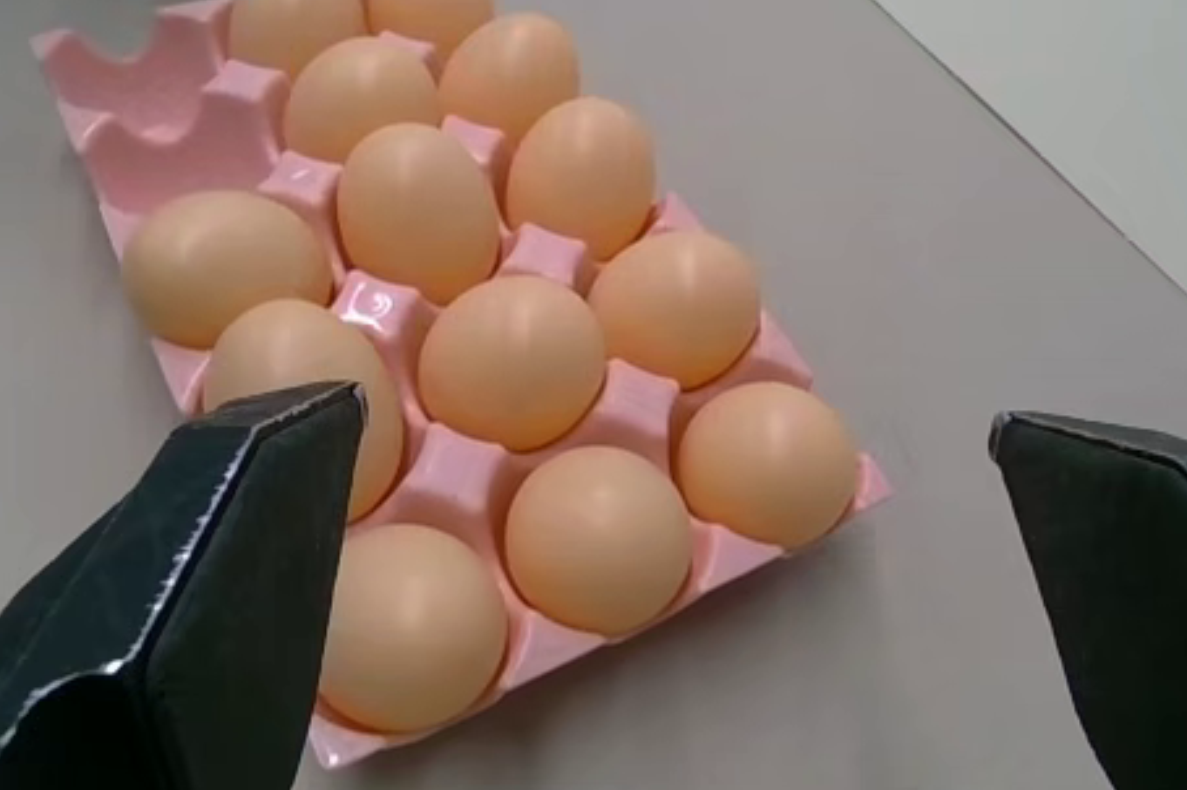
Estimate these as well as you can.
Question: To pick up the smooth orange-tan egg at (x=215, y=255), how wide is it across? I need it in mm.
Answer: 42

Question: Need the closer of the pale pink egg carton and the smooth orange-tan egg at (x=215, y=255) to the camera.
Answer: smooth orange-tan egg

